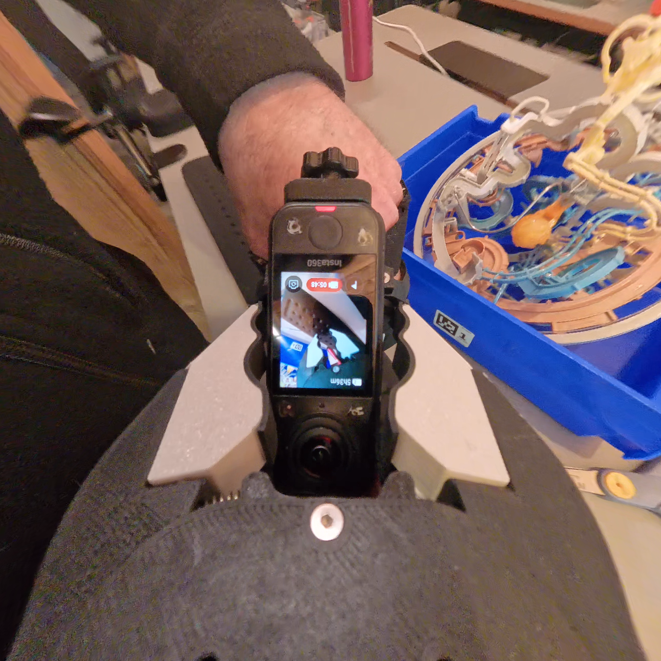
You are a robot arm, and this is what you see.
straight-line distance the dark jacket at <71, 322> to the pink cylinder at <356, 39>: 27.6 inches
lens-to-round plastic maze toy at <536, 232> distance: 9.2 inches
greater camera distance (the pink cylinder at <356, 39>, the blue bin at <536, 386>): The pink cylinder
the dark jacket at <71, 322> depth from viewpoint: 5.4 inches
